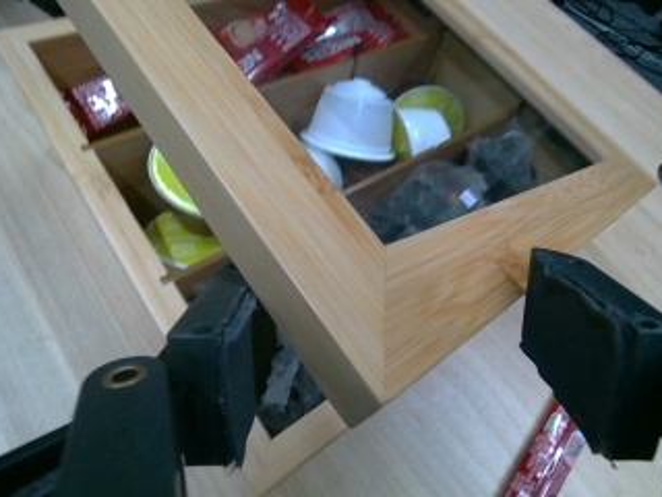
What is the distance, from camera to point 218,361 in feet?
0.22

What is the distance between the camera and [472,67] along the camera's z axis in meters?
0.26

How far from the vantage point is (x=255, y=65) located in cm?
24.0

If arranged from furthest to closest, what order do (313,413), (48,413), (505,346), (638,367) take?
(505,346), (48,413), (313,413), (638,367)

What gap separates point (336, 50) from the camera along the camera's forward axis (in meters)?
0.27

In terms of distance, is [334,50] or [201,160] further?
[334,50]

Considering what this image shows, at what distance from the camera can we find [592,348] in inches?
2.88

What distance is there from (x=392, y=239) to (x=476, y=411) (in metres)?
0.11

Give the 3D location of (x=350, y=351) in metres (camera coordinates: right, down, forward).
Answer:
(0.004, 0.018, 0.078)

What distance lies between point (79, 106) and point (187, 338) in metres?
0.21

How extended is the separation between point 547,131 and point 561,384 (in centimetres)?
19.8

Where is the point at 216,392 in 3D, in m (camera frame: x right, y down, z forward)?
(-0.017, 0.022, 0.069)

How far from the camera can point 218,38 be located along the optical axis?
25.2 cm

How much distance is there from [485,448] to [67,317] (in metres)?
0.22

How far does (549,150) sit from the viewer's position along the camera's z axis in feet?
0.79

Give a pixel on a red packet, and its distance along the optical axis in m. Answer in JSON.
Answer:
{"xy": [545, 456], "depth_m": 0.219}

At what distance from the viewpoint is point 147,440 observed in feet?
0.18

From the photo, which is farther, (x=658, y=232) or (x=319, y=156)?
(x=658, y=232)
